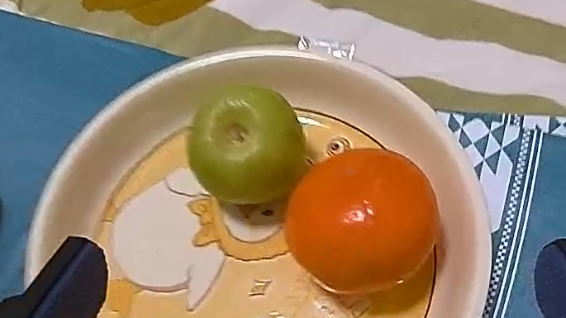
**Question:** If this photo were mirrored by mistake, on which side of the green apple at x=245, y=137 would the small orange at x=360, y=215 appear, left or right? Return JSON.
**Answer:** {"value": "left"}

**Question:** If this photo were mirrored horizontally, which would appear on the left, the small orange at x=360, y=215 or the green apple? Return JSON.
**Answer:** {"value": "the small orange"}

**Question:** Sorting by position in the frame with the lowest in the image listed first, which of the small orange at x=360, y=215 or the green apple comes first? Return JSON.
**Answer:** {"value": "the small orange"}

